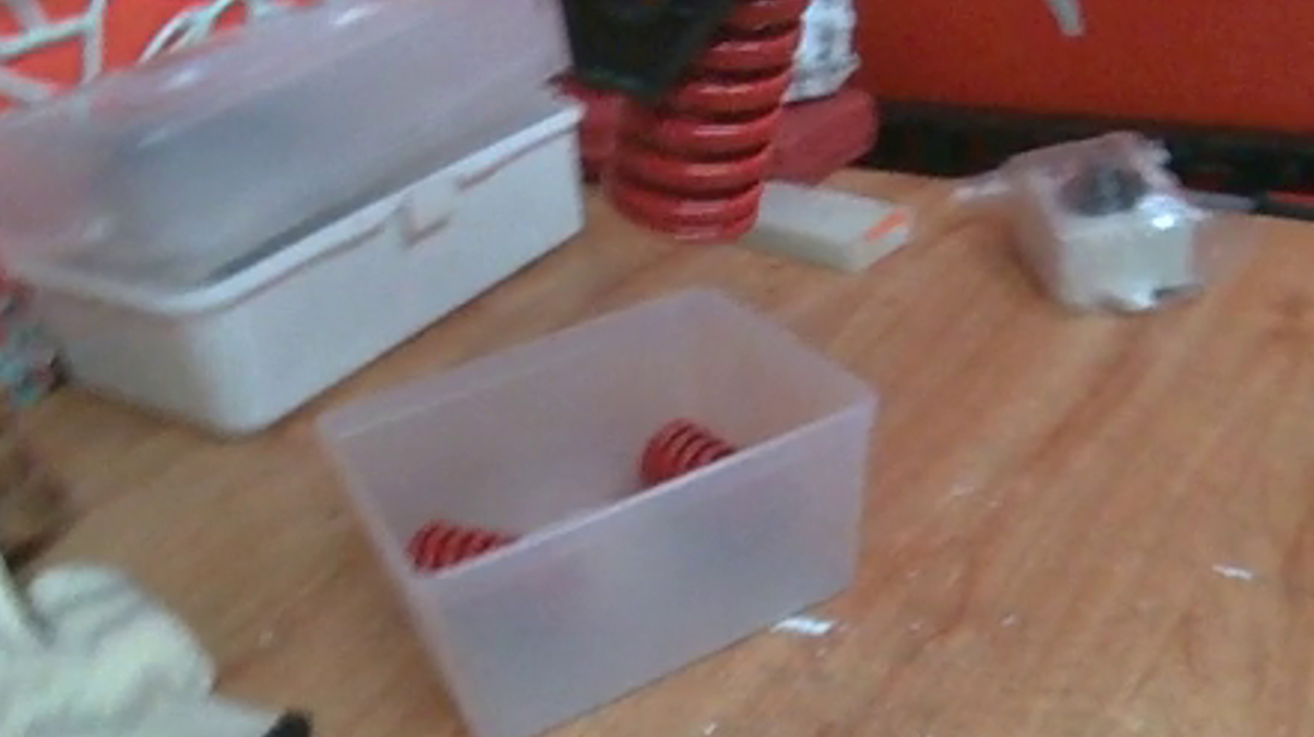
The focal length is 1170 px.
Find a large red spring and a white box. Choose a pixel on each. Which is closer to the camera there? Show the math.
Large red spring: pixel (691, 159), depth: about 19.7 cm
White box: pixel (231, 353), depth: about 48.3 cm
Compare the depths: 19.7 < 48.3
Closer to the camera: large red spring
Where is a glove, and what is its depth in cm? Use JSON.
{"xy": [1, 735], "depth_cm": 34.1}
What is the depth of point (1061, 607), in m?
0.361
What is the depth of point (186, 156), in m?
0.456
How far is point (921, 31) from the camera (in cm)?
74.5
